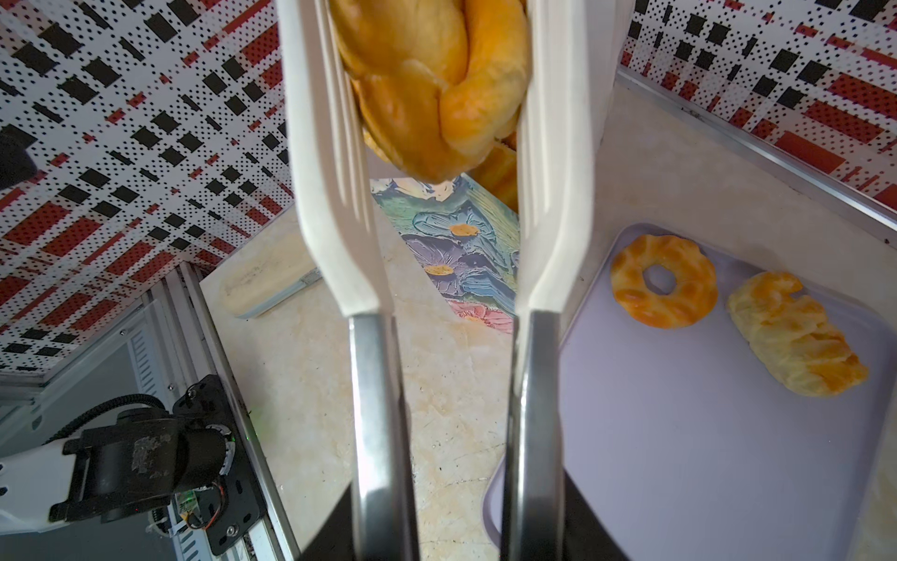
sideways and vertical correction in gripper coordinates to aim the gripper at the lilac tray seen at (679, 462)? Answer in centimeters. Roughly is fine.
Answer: It's 22 centimeters right and 21 centimeters down.
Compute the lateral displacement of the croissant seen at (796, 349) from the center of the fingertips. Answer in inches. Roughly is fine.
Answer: Estimate: 12 inches right.
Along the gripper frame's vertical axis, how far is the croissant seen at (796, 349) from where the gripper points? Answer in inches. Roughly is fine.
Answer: It's 4 inches down.
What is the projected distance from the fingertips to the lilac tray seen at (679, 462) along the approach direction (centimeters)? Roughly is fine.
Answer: Around 13 centimeters forward.
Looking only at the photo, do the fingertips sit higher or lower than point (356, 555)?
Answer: In the photo, the fingertips appear higher than point (356, 555).
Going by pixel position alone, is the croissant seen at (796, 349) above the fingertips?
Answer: Yes.
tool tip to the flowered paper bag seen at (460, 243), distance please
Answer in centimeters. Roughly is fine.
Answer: 14 centimeters in a straight line.
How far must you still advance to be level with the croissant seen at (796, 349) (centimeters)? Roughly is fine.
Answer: Still 16 centimeters.
